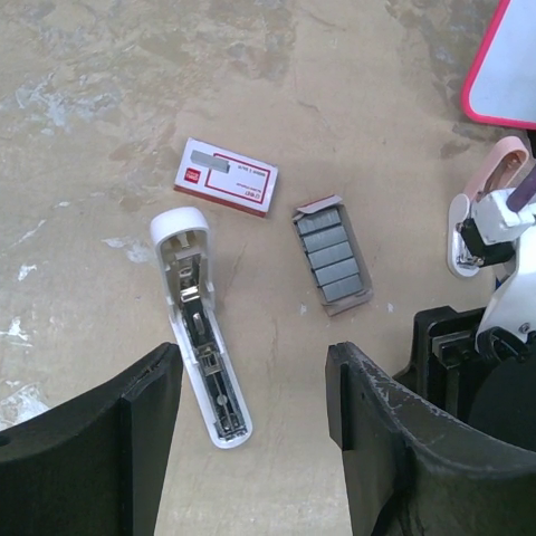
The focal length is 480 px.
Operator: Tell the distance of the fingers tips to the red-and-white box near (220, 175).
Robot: roughly 21.8 cm
